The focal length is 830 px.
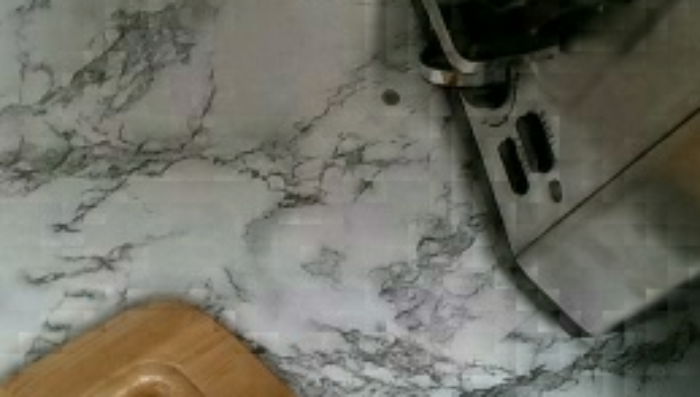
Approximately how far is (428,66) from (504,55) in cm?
3.2

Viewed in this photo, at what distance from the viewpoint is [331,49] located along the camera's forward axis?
0.939ft

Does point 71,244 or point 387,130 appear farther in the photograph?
point 387,130

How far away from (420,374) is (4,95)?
15.4 centimetres

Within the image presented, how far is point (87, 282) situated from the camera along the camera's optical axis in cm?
24.5

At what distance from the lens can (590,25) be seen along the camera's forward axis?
183mm

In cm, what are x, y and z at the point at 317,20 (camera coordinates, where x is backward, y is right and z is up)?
(-29.0, -1.1, 6.2)

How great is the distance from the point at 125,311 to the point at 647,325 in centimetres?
16.3

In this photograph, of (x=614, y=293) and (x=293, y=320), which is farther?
(x=293, y=320)

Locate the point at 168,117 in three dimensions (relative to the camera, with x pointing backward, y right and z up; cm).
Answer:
(-26.7, -5.8, 2.6)

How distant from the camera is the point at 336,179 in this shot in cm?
26.9

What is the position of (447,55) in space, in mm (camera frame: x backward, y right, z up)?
(-206, 24, 36)

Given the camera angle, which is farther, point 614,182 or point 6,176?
point 6,176

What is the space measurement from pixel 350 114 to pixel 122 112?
7.3 cm

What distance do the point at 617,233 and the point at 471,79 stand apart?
0.183 feet

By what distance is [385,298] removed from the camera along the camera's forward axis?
10.14 inches

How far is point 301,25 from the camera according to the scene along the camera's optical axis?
0.943ft

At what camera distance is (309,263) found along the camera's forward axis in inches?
10.15

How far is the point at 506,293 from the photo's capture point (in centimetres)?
26.5

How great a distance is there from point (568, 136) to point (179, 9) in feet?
0.478

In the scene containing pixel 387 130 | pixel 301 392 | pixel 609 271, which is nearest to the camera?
pixel 609 271

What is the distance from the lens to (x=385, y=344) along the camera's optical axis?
253mm

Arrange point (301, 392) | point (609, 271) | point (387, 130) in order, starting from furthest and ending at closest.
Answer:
1. point (387, 130)
2. point (301, 392)
3. point (609, 271)
